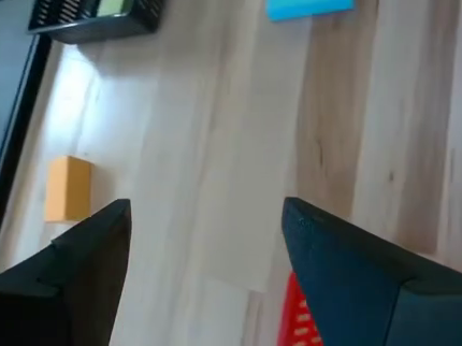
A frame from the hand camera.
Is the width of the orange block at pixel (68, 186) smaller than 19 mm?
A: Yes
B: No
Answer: B
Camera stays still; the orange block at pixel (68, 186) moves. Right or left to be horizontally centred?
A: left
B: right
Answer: B
